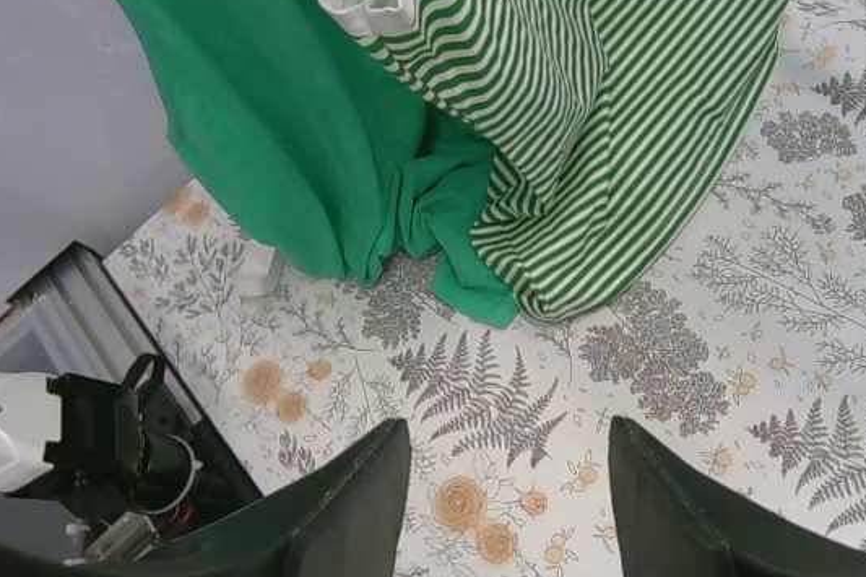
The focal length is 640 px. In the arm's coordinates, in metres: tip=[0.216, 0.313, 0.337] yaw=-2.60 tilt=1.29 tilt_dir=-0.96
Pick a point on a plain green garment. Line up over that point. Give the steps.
Plain green garment: at (330, 163)
Going straight down, the gripper lands at: (631, 561)
Offset right in the picture ≈ -0.188 m
Offset up in the picture ≈ 0.271 m
Picture right, in the arm's axes = (cos(yaw), sin(yaw)) = (cos(-2.60), sin(-2.60)) = (-0.857, -0.516)
Picture up, in the arm's axes = (-sin(yaw), cos(yaw)) = (0.516, -0.857)
Move = offset right × picture right + offset up × picture up = -0.188 × (-0.857, -0.516) + 0.271 × (0.516, -0.857) = (0.301, -0.135) m
Target = tip + move = (0.216, 0.313) + (0.301, -0.135) = (0.517, 0.178) m
Length of the move = √(0.301² + (-0.135)²) = 0.330 m
Lined up already (within 0.02 m)? 0.330 ≥ 0.02, so no
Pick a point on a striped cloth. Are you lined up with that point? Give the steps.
Striped cloth: at (613, 73)
Going straight down, the gripper lands at: (631, 561)
Offset right in the picture ≈ 0.020 m, ignoring height (the point only appears left of the landing spot because of the viewpoint)
Offset up in the picture ≈ 0.345 m
Picture right, in the arm's axes = (cos(yaw), sin(yaw)) = (cos(-2.60), sin(-2.60)) = (-0.857, -0.516)
Picture up, in the arm's axes = (-sin(yaw), cos(yaw)) = (0.516, -0.857)
Move = offset right × picture right + offset up × picture up = 0.020 × (-0.857, -0.516) + 0.345 × (0.516, -0.857) = (0.161, -0.306) m
Target = tip + move = (0.216, 0.313) + (0.161, -0.306) = (0.377, 0.007) m
Length of the move = √(0.161² + (-0.306)²) = 0.346 m
Lined up (within 0.02 m)? 0.346 ≥ 0.02, so no
